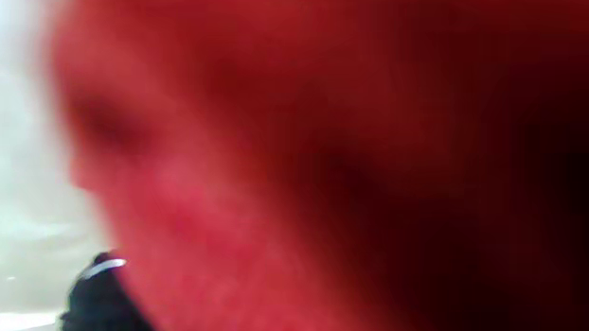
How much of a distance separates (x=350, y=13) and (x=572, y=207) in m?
0.04

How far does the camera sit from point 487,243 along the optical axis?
6.0 cm

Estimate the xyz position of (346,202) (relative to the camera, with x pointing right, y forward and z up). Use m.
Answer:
(0.007, 0.064, -0.005)

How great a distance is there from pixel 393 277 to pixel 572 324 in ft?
0.07

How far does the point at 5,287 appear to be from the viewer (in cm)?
12.6

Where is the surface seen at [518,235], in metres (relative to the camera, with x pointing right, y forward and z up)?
(0.027, 0.059, -0.008)

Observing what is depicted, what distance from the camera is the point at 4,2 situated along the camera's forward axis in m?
0.07

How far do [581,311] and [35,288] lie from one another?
0.397 ft

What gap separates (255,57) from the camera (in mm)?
66

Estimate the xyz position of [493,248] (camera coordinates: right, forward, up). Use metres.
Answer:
(0.024, 0.060, -0.010)

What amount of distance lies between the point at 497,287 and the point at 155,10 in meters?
0.05

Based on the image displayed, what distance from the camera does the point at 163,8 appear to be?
6.7 centimetres

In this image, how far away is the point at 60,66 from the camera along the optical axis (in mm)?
76

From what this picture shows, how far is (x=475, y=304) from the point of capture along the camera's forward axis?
5.9 centimetres

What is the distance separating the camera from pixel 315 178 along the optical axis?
0.215 feet

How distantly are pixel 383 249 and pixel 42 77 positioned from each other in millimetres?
51

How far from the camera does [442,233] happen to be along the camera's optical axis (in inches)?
2.42
